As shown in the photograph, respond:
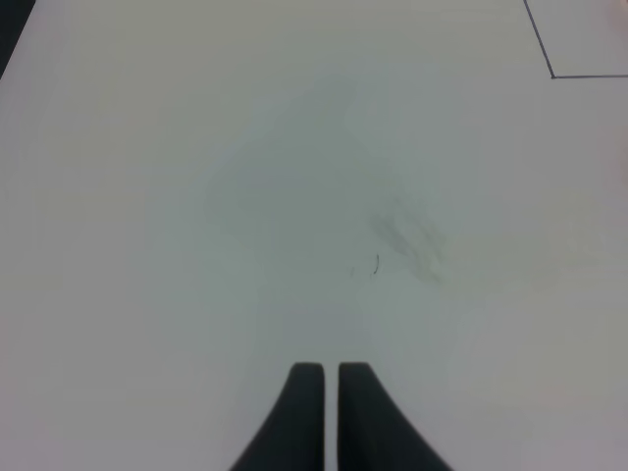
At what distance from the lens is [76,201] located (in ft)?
1.353

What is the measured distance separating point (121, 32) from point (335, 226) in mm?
272

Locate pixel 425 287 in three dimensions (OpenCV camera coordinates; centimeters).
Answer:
(6.9, 3.4, 36.8)

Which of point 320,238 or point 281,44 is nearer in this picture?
point 320,238

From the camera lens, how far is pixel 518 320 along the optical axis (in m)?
0.354

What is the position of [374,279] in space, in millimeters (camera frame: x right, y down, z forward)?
(38, 29, 372)

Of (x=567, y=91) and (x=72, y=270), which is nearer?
(x=72, y=270)

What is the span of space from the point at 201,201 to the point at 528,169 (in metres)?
0.227

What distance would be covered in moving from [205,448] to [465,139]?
0.895 ft

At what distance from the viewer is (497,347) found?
1.132 feet

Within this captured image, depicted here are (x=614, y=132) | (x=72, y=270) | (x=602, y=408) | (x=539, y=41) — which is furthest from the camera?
(x=539, y=41)

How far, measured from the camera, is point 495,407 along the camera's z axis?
32.6 centimetres

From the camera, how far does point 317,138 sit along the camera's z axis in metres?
0.440

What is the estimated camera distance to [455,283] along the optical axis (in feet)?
1.212

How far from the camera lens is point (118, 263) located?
38.4 centimetres

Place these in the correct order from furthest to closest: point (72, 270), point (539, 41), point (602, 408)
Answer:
1. point (539, 41)
2. point (72, 270)
3. point (602, 408)

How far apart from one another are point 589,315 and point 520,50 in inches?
9.31

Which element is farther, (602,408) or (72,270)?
(72,270)

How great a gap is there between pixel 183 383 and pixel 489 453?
0.554 feet

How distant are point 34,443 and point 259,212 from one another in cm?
18.8

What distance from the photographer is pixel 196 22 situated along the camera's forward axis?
20.52 inches

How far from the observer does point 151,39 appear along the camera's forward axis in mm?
509

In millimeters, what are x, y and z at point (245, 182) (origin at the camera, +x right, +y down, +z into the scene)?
(-47, -35, 419)
